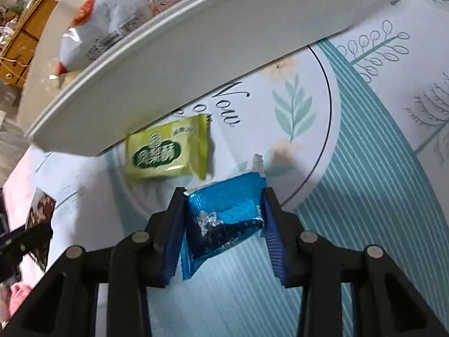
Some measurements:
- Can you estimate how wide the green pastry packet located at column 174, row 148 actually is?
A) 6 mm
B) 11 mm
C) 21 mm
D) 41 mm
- D
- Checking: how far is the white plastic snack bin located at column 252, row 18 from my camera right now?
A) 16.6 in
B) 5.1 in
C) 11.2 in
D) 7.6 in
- B
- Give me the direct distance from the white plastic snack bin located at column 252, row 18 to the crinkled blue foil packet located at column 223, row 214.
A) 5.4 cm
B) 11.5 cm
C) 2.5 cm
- B
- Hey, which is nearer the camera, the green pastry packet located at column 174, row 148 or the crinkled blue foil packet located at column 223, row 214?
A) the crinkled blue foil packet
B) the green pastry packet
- A
